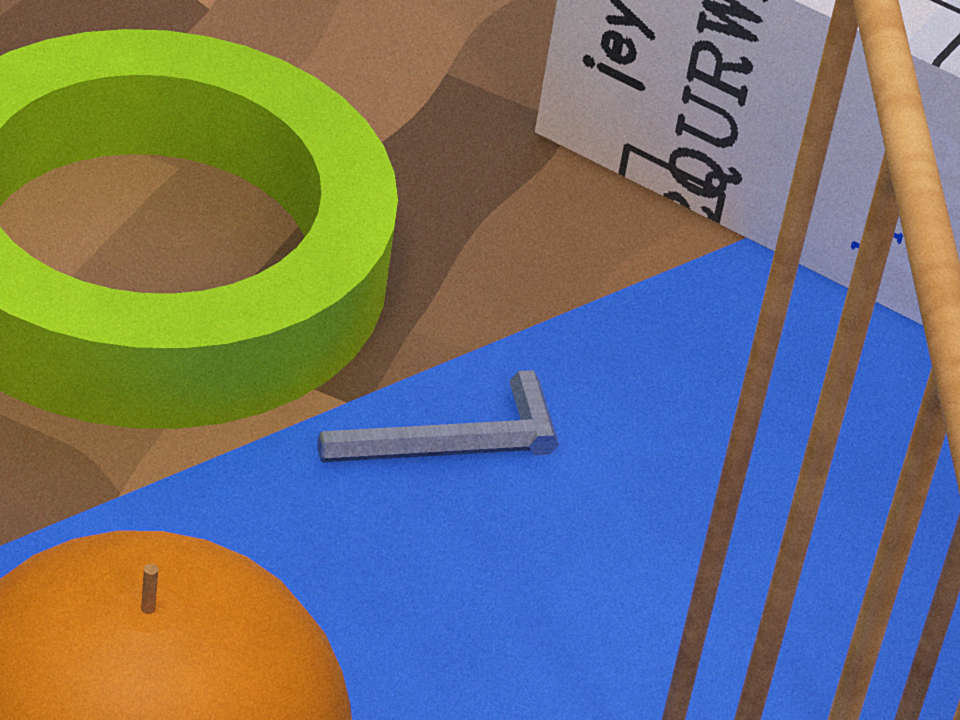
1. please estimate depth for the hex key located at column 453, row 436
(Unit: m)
0.696 m or so.
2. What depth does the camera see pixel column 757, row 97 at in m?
Somewhere near 0.740 m.
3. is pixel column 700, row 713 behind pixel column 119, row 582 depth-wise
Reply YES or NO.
YES
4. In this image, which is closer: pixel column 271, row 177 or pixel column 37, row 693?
Pixel column 37, row 693 is closest.
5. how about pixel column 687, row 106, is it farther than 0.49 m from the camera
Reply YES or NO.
YES
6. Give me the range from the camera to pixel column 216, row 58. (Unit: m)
Estimated at 0.754 m.
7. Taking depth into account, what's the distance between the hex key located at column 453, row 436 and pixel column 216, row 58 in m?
0.119 m or so.
